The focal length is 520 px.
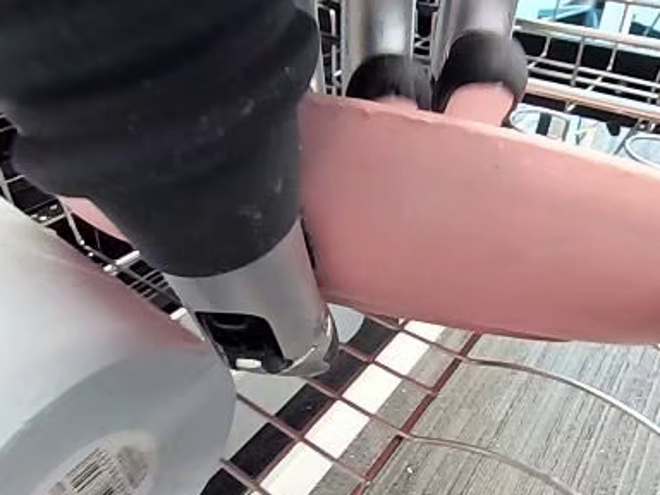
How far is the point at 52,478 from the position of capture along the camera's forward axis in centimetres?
9.7

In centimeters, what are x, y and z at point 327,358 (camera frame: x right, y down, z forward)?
(-0.1, 2.4, 11.0)

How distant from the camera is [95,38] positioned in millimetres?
48

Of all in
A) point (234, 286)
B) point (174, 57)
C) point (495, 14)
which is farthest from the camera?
point (495, 14)

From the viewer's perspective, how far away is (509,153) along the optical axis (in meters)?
0.086

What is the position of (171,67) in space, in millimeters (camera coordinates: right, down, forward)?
(-15, -17, 50)

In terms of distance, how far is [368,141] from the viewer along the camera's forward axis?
8.7cm

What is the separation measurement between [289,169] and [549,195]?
0.151 ft

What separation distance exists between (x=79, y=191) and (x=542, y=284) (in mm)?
81

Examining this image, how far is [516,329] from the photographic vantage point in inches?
4.36

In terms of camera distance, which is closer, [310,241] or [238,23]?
[238,23]

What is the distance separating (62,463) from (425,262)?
81 mm

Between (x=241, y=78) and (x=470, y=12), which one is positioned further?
(x=470, y=12)

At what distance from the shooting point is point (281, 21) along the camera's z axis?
55 mm

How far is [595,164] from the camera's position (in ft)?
0.296

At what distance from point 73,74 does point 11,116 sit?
11 millimetres

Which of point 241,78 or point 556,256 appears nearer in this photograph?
point 241,78

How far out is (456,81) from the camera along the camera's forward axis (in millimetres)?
137

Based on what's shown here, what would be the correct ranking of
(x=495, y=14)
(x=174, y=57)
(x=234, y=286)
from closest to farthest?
(x=174, y=57) < (x=234, y=286) < (x=495, y=14)

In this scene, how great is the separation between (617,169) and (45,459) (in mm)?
117

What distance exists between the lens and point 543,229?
9.1 cm

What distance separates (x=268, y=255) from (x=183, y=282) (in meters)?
0.014

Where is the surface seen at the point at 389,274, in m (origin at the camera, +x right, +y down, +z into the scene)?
(0.011, 0.005, 0.098)
